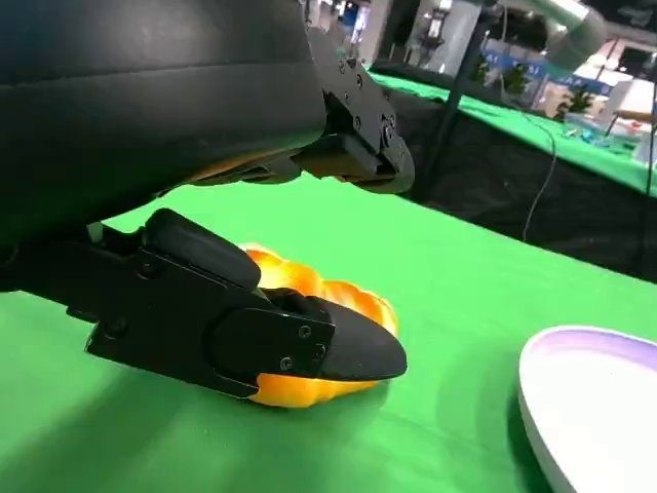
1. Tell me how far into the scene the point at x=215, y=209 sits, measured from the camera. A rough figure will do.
345 millimetres
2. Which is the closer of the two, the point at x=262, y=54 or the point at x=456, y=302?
the point at x=262, y=54
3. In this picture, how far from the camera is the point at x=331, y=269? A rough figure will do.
297 millimetres
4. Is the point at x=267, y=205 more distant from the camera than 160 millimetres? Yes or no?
yes
